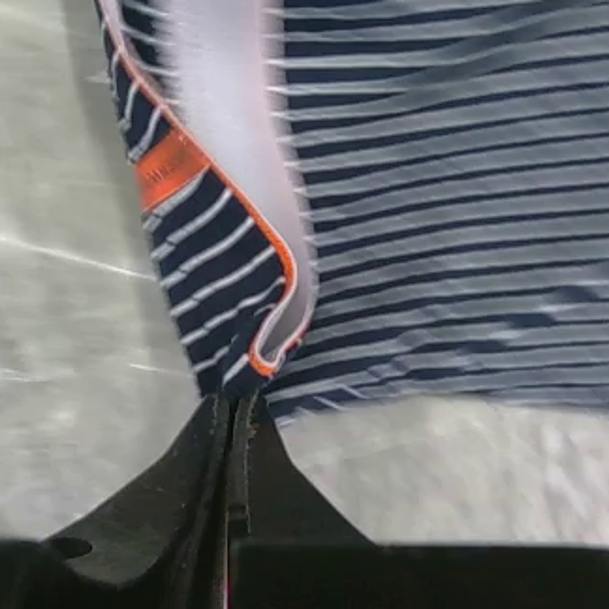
How wide should I open the fingers to get around the orange tag near [173, 162] in cm? -> ~1.1 cm
Straight-line distance, the orange tag near [173, 162] to the underwear near [499, 136] in cm? -> ~8.6 cm
How far from the camera would you say the orange tag near [173, 162] is in cm? -> ~17.4 cm
Longest side of the orange tag near [173, 162] — how long in cm? -> ~1.7 cm
